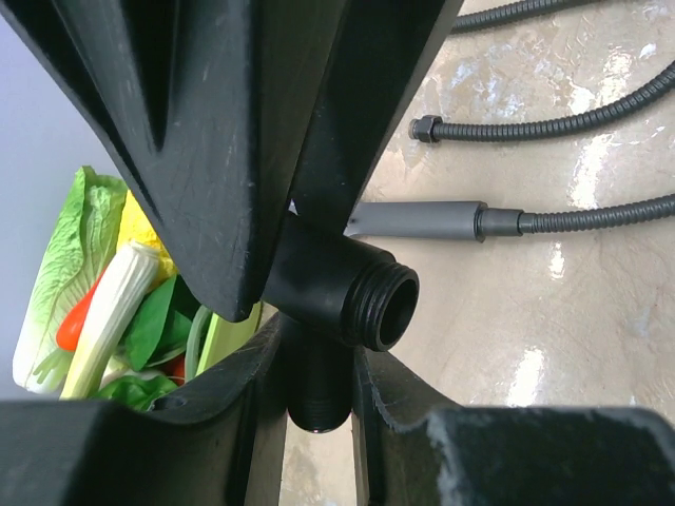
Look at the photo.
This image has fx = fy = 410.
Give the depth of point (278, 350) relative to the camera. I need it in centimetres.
11.1
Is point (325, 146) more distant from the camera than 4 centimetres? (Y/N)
Y
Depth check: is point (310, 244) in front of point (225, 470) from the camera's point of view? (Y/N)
N
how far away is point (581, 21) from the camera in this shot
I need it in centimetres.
30.1
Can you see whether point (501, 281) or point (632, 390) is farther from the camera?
point (501, 281)
